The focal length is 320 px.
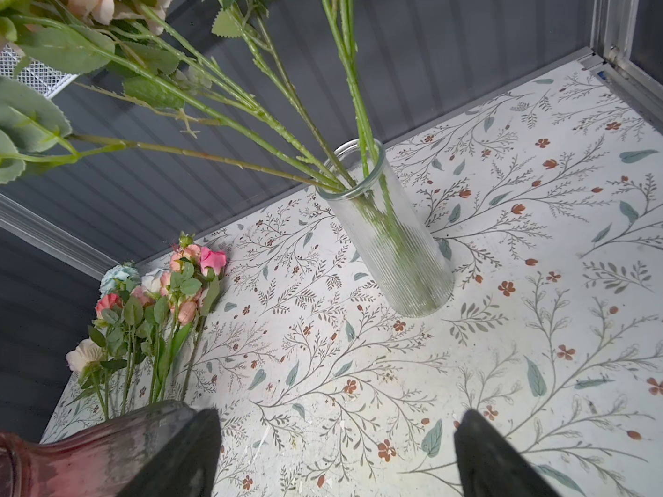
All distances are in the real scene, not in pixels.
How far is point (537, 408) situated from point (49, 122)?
0.394 meters

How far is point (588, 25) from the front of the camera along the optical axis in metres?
0.476

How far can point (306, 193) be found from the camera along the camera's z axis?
0.641 m

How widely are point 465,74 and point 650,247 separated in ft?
1.224

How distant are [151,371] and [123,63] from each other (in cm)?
53.6

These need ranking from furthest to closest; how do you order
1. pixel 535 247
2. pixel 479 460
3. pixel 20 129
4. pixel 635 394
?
pixel 535 247
pixel 635 394
pixel 20 129
pixel 479 460

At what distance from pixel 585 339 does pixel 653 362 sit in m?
0.045

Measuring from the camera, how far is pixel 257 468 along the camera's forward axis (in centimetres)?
38.2

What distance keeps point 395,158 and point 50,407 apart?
2.966ft

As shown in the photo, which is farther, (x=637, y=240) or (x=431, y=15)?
(x=431, y=15)

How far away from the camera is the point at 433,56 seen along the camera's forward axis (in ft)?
1.681

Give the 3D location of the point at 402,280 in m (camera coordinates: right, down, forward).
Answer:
(0.073, 0.030, 0.323)

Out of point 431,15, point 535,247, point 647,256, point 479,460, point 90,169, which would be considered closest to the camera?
point 479,460

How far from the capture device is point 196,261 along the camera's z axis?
2.080 feet

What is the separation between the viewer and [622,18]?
0.444m

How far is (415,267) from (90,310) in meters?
0.916

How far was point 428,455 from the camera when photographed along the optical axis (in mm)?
301

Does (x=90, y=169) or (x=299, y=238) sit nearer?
(x=299, y=238)

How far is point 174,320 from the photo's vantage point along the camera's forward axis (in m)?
0.588

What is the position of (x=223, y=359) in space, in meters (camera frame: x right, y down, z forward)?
(-0.173, 0.166, 0.509)

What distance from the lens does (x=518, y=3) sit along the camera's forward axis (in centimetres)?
45.6

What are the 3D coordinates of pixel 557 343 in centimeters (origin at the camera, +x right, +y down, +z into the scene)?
(21.6, 8.5, 29.5)

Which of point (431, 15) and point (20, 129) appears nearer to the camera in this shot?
point (20, 129)
